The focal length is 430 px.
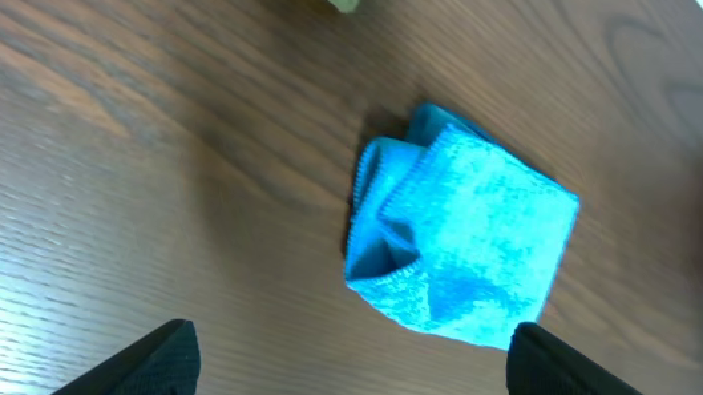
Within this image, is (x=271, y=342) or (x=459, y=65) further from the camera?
(x=459, y=65)

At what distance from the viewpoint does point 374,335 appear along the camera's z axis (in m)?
0.270

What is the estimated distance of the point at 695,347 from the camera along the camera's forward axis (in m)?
0.462

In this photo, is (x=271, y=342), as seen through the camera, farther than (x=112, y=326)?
Yes

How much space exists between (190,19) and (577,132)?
0.989ft

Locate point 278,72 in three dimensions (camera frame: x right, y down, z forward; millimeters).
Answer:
(-39, -67, 230)

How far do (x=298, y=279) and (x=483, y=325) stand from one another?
0.379ft

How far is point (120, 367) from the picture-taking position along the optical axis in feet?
0.230

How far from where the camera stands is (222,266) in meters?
0.223

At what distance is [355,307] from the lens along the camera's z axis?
26.2 cm

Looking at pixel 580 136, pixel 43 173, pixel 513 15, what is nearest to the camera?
pixel 43 173

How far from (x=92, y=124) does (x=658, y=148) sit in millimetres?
463

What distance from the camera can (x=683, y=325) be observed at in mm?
448

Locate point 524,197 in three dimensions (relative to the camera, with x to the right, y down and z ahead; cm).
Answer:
(10.8, 0.0, 27.0)

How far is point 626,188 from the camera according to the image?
1.269 feet

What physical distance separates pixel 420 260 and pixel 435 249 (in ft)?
0.110

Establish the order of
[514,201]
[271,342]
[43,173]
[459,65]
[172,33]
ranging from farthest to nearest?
[459,65] → [514,201] → [271,342] → [172,33] → [43,173]

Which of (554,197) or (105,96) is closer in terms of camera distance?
(105,96)

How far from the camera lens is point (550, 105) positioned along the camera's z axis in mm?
334

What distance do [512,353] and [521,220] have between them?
7.70 inches

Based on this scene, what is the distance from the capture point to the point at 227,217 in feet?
0.731

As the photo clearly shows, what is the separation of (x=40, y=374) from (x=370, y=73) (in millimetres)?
222

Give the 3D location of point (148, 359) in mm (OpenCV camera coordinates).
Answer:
(-36, 28, 75)
